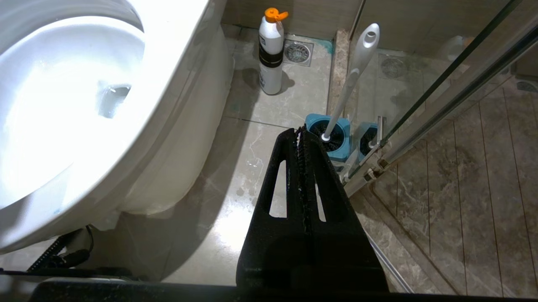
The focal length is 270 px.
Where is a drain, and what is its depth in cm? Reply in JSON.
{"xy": [297, 53], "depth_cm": 90.7}
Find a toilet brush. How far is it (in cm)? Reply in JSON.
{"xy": [329, 127], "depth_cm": 55.4}
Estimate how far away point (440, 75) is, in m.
0.268
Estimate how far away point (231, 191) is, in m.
0.723
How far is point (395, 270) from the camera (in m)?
0.637
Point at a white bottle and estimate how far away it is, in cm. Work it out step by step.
Position in the image: (271, 29)
Opposite edges: (259, 50), (283, 52)
Apparent span = √((283 - 259)² + (52 - 50)²) = 24 px
True span ≈ 6.1 cm
Depth = focal length · true span / apparent span = 270 · 6.1 / 24 = 68.6 cm
